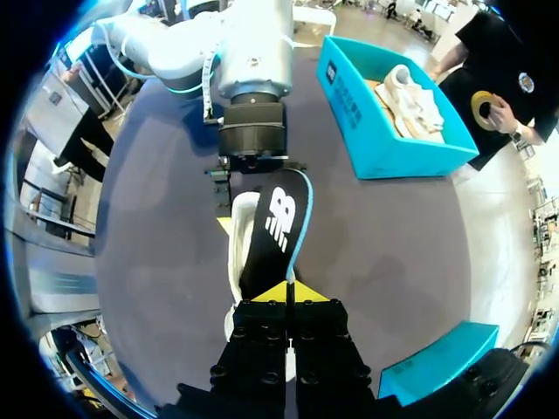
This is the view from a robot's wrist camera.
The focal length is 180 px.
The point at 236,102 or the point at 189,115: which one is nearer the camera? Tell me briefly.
I'd say the point at 236,102.
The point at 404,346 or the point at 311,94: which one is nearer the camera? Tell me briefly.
I'd say the point at 404,346.
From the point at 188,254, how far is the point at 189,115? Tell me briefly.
~0.335 m
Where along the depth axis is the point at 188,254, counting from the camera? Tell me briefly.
Maybe 0.280 m.
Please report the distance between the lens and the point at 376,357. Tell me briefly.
Maybe 0.251 m.
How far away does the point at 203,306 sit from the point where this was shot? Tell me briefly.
I'd estimate 0.259 m.
